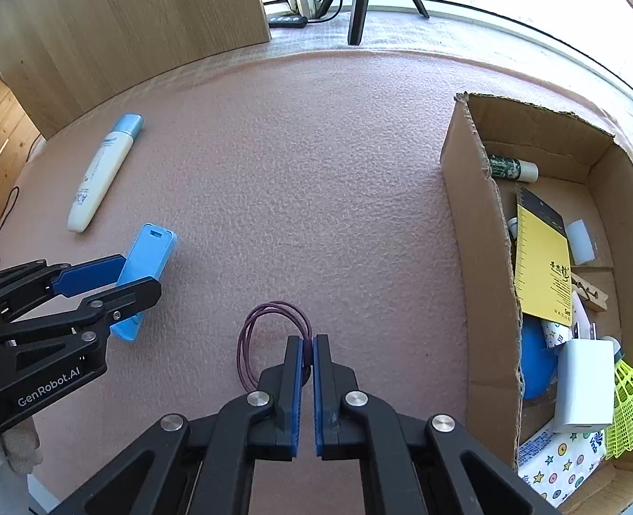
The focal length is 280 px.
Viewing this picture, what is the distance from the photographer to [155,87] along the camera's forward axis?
29.9cm

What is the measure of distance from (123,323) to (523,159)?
297mm

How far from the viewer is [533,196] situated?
150mm

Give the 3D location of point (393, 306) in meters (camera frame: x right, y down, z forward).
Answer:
(0.043, 0.027, 0.150)

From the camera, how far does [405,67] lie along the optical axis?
232 mm

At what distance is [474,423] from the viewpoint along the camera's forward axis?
0.354 ft

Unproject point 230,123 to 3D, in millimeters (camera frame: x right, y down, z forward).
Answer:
(-77, -124, 226)

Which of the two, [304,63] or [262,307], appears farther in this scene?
[304,63]

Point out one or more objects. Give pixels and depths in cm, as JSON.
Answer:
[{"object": "open cardboard box", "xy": [482, 275], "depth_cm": 11.9}]

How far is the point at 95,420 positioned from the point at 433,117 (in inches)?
14.69

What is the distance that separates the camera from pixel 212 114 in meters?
0.24

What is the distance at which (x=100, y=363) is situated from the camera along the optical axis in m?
0.08

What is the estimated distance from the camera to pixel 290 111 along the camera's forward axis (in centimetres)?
22.0

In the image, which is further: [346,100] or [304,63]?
[304,63]

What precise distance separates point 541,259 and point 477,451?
127 mm

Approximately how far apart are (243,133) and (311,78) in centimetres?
9.3

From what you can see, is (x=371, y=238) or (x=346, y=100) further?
(x=346, y=100)

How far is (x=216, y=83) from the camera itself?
261 millimetres
